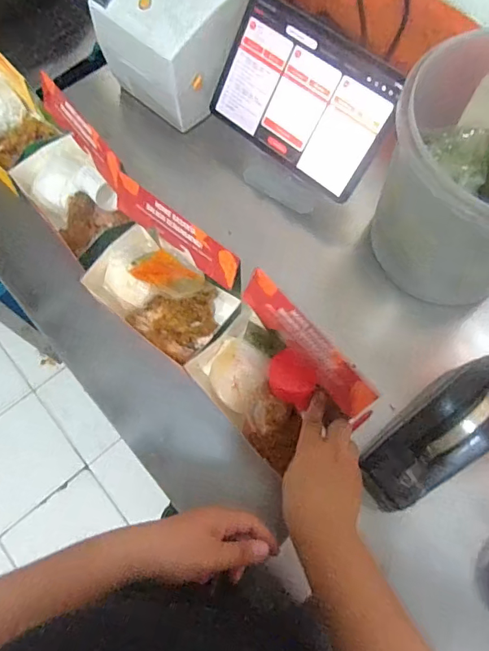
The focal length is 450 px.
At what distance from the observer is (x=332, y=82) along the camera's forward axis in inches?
22.53

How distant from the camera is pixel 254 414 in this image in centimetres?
52.5

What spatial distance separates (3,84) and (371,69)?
52.9cm

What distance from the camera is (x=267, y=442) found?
20.72 inches

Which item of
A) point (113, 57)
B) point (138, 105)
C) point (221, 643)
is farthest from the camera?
point (138, 105)

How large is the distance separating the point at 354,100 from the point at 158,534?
535 mm

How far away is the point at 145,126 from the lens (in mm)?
762

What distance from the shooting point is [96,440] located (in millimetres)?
1395

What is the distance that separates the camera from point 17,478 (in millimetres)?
1346

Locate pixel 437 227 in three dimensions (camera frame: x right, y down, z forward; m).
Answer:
(0.213, -0.108, 0.501)

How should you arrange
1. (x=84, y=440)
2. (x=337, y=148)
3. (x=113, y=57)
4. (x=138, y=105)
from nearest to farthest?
(x=337, y=148), (x=113, y=57), (x=138, y=105), (x=84, y=440)

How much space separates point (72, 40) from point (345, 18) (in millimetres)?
496

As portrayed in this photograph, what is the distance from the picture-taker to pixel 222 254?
0.48 meters

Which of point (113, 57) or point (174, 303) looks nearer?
point (174, 303)

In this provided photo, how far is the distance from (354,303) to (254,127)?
0.38 metres

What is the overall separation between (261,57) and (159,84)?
14.9 cm

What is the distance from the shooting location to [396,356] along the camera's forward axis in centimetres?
83.5

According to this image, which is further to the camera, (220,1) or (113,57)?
(113,57)

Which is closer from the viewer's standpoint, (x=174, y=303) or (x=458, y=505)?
(x=174, y=303)

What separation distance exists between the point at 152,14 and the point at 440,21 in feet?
1.29

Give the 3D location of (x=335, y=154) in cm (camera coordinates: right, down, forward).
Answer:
(12.0, -22.5, 59.8)

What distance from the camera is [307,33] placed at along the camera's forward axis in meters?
0.56

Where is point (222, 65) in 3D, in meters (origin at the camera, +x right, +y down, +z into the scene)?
(-0.031, -0.374, 0.653)
